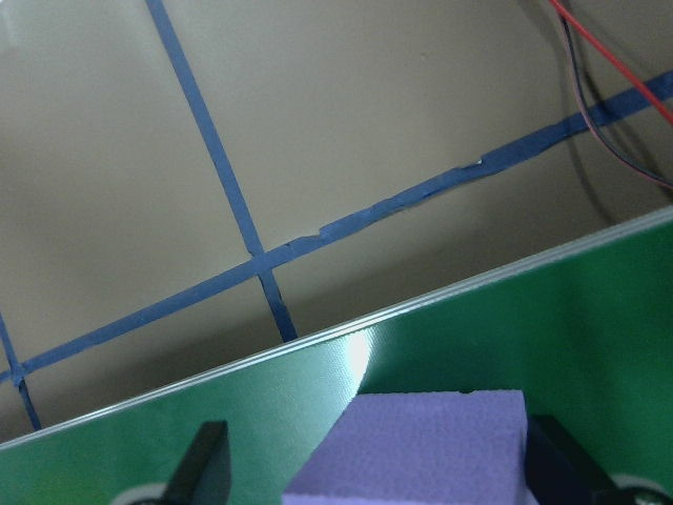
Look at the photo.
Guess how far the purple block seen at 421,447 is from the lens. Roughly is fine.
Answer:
14 cm
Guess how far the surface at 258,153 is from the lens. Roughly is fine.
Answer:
27 cm
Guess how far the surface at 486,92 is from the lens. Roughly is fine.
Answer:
22 cm
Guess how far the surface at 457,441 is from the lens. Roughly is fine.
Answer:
14 cm
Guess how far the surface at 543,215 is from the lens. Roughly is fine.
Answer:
22 cm
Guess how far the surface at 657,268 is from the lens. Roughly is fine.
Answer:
15 cm
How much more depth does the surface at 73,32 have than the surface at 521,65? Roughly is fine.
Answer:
10 cm
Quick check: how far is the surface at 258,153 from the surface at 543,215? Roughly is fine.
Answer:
15 cm
